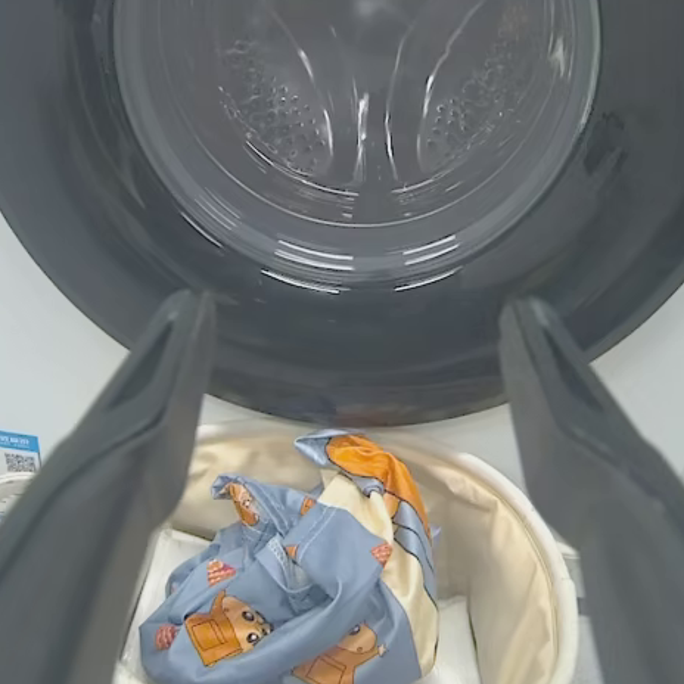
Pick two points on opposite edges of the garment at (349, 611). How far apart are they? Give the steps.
Physical size ≈ 16.4 cm
Edges: (214, 541), (434, 655)
Apparent size = sqrt((434 - 214)^2 + (655 - 541)^2) = 248 px
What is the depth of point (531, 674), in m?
0.422
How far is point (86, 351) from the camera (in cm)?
57.1
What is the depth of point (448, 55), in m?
0.457
